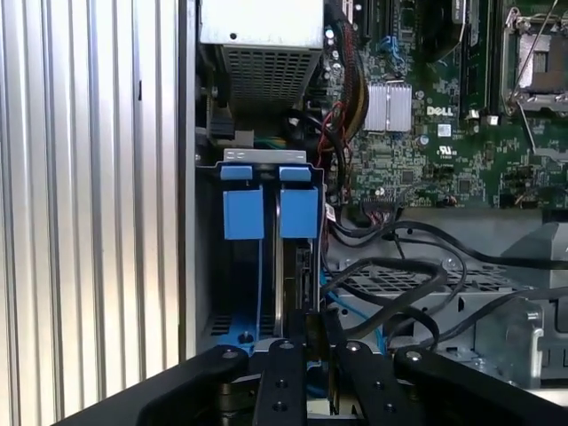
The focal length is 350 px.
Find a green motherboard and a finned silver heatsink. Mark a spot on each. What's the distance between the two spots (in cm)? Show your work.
Green motherboard: at (461, 160), depth ~ 33.6 cm
Finned silver heatsink: at (390, 106), depth ~ 32.0 cm
Offset in the image plane ~ 8.7 cm
Depth offset = 33.6 - 32.0 = 1.6 cm
Distance = sqrt(offset in the image plane**2 + depth offset**2) = sqrt(8.7**2 + 1.6**2) = 8.8 cm
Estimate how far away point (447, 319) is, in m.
0.26
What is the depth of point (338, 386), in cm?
10.1
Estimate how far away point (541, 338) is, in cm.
20.1
